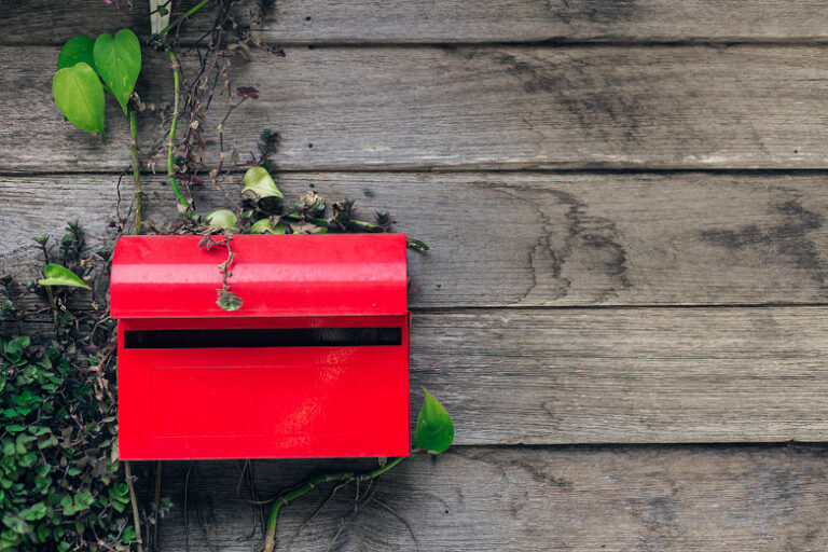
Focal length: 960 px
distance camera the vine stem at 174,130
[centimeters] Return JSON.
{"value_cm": 125.4}
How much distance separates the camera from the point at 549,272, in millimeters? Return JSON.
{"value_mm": 1300}
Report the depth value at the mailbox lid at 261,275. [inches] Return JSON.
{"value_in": 44.2}
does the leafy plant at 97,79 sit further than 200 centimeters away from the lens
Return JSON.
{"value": false}
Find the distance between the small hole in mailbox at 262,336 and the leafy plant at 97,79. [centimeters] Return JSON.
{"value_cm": 39.3}
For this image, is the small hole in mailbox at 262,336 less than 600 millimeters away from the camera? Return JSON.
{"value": false}
